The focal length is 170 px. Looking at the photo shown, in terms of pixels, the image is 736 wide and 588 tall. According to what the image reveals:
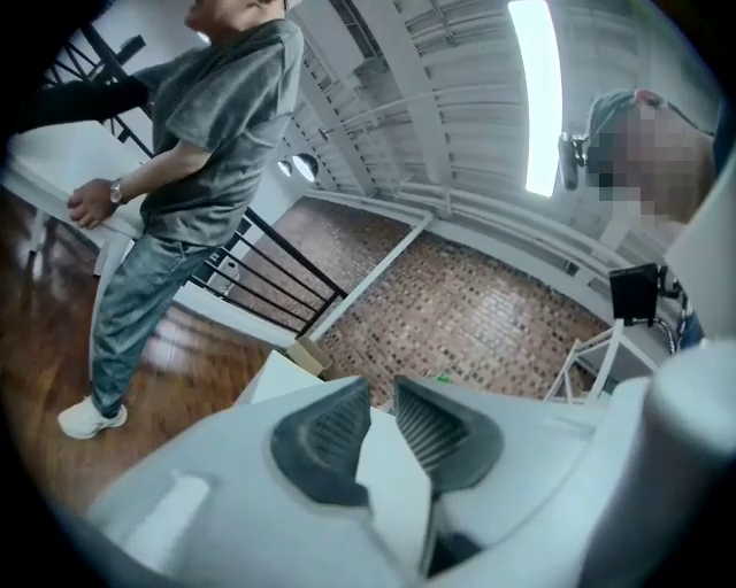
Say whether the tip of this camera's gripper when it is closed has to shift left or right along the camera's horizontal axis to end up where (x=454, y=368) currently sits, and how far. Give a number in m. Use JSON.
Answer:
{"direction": "right", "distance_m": 0.667}

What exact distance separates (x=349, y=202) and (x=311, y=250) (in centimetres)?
125.4

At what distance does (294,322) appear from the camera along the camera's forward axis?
2259 mm

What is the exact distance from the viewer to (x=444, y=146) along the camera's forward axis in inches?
56.42

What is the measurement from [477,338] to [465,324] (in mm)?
162

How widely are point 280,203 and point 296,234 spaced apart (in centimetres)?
123.0

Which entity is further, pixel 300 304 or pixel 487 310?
pixel 300 304

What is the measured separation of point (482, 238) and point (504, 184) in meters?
0.62

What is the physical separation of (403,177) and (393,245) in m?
0.95

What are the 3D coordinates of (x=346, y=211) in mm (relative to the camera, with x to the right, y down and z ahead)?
(-481, -1538, 3129)

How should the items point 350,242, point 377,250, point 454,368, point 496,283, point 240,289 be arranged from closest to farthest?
point 454,368 → point 496,283 → point 377,250 → point 350,242 → point 240,289

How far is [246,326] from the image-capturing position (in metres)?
1.41

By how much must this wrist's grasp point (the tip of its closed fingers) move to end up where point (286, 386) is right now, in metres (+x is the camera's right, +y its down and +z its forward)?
(-0.216, 0.179, 0.261)

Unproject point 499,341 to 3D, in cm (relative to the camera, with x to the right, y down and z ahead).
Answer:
(104.4, 40.8, 120.8)

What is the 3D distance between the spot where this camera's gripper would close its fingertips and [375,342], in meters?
1.63

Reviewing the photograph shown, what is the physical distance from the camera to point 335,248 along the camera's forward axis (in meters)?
2.70

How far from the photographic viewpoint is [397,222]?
240.2 cm

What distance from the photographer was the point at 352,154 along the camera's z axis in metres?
2.42

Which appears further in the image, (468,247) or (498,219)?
(468,247)

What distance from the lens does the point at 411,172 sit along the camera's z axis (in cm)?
207.6

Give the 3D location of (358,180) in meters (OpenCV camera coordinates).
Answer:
(-0.241, -1.965, 2.750)

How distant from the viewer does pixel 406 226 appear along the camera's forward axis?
2.28 metres

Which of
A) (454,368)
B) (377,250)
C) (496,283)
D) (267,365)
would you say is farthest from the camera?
(377,250)

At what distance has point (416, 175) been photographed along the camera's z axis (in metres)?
2.10

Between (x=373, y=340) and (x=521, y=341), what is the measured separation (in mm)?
1330

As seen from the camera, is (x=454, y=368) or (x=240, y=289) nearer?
(x=454, y=368)

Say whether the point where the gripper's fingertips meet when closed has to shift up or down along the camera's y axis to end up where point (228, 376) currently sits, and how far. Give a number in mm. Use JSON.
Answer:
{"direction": "down", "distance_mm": 516}
